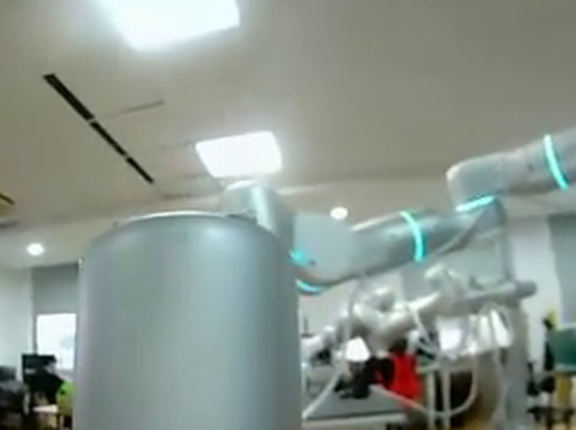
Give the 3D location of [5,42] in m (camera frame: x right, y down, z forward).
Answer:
(-1.476, -1.002, 1.917)

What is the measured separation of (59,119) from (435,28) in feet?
8.274

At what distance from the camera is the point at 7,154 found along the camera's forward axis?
9.677 feet

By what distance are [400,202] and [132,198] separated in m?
2.815

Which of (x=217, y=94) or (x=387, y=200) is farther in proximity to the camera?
(x=387, y=200)

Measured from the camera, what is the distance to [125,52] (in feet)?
7.439

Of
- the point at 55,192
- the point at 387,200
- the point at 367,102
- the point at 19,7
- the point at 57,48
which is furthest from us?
the point at 387,200

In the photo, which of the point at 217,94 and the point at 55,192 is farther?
the point at 55,192

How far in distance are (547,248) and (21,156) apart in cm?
588.8

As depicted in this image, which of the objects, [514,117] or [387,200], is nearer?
[514,117]

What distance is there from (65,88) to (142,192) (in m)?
1.735

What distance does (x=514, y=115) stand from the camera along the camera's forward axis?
326.3cm

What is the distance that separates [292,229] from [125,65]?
2161 mm

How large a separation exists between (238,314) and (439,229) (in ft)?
2.504

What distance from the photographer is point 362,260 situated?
0.744m

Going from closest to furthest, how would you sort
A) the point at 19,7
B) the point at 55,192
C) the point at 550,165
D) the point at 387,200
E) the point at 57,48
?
the point at 550,165, the point at 19,7, the point at 57,48, the point at 55,192, the point at 387,200

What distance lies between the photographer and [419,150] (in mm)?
3795

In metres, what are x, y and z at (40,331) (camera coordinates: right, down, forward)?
(-3.199, 1.510, 4.956)

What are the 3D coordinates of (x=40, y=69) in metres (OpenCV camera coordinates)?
(-1.406, -0.905, 2.207)

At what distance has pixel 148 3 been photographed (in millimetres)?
1827

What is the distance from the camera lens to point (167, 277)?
0.077 m

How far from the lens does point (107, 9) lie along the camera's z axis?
1.923 m

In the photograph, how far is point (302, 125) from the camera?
329.3 centimetres
